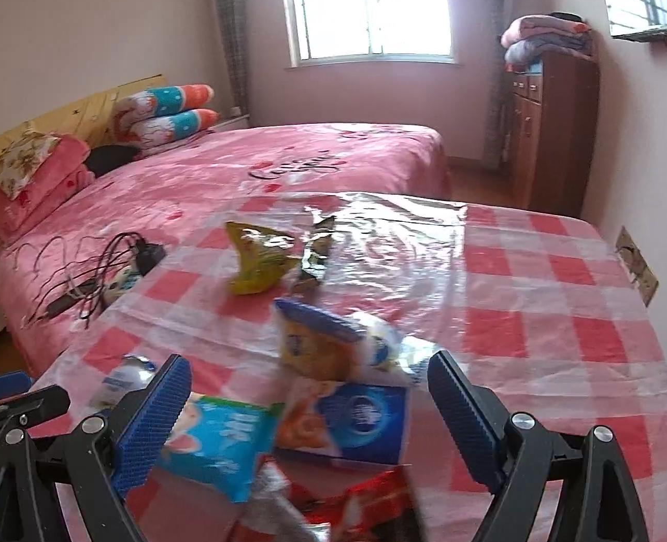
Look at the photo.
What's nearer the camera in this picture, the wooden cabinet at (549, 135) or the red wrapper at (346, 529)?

The red wrapper

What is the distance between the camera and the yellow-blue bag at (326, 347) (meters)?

Approx. 0.199 meters

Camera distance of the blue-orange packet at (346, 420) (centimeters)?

Approx. 16.5 centimeters

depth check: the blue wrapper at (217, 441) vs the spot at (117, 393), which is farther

The spot at (117, 393)

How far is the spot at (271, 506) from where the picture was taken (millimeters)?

Approx. 113 millimeters

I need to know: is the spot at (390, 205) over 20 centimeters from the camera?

Yes

